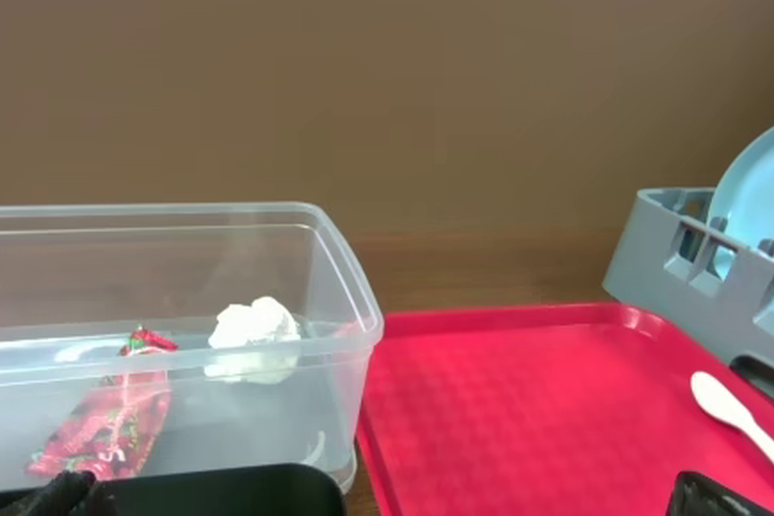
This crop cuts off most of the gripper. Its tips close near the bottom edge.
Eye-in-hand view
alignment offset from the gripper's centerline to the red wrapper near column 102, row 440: left: 127 mm, then down: 96 mm
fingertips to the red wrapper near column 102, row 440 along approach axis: 129 mm
